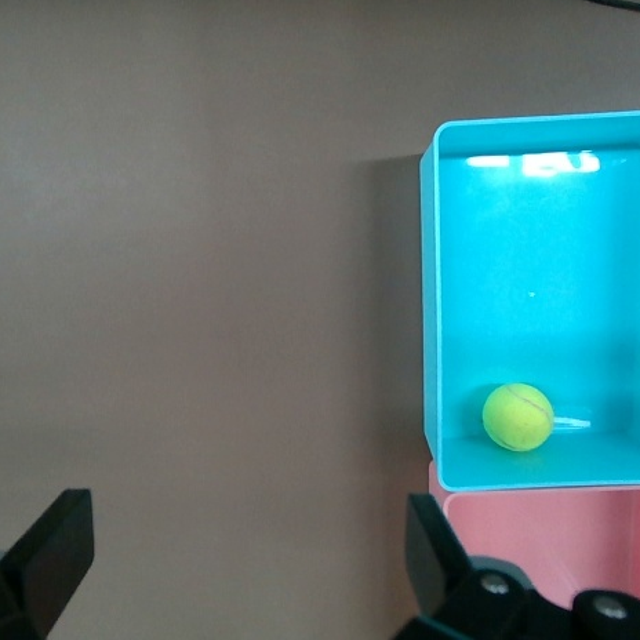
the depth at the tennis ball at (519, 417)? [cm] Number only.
51.9

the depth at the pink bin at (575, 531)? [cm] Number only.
58.3

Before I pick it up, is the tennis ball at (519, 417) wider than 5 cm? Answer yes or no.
yes

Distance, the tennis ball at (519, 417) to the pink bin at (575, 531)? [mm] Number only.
179

